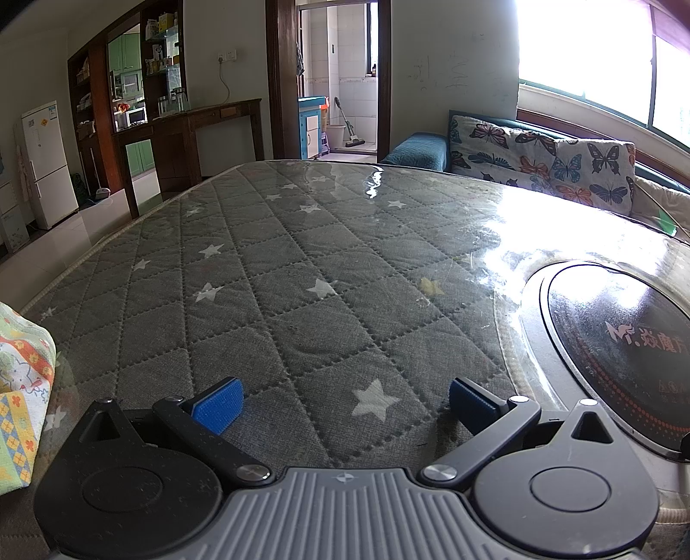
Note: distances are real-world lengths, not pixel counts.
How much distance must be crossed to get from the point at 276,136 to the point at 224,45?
0.89 m

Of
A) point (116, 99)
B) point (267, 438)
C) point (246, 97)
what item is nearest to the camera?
point (267, 438)

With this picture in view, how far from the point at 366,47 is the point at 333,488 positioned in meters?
4.41

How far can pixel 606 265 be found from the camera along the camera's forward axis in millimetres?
267

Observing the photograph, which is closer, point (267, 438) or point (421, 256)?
point (267, 438)

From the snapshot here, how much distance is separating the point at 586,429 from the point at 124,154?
8.371 ft

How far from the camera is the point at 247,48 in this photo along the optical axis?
1.65m

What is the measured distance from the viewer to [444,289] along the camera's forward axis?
0.740 ft

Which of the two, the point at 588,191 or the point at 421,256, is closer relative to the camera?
the point at 421,256

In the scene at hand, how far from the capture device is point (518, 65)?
4.208 ft

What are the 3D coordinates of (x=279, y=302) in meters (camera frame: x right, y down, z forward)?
(-0.045, 0.000, 0.215)

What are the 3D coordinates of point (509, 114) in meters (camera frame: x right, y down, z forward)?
(0.952, -1.105, 1.469)

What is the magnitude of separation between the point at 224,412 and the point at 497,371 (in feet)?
0.47

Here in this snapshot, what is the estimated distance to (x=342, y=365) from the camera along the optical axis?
0.559 ft

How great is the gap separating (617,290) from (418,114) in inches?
71.44

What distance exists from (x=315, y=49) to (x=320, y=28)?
312 mm

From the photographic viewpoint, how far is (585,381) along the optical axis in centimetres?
15.6

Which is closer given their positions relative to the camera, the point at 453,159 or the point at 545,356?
the point at 545,356

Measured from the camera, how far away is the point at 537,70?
1.60 meters

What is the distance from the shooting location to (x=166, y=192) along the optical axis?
2.55 m

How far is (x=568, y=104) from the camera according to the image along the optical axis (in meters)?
1.60

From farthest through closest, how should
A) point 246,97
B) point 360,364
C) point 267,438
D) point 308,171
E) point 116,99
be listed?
1. point 116,99
2. point 246,97
3. point 308,171
4. point 360,364
5. point 267,438

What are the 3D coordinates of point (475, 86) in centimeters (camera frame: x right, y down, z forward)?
(74.5, -125.8, 145.1)
